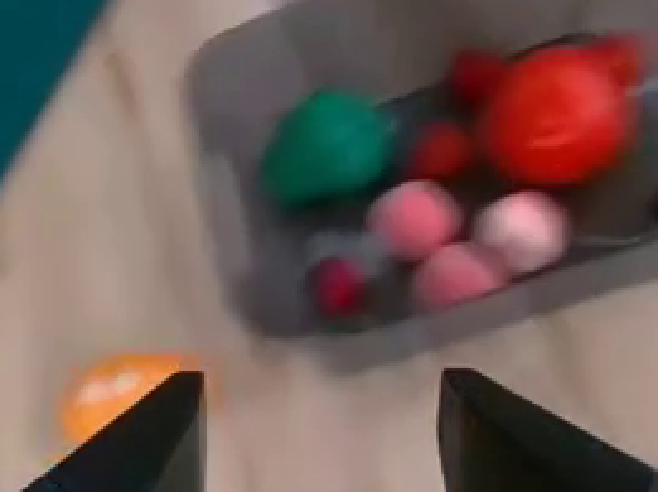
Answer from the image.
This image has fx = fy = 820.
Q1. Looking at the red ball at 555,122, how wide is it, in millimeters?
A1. Something like 53 mm.

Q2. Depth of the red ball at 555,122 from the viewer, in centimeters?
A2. Roughly 32.1 cm.

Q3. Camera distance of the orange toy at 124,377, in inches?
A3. It's roughly 14.0 in from the lens.

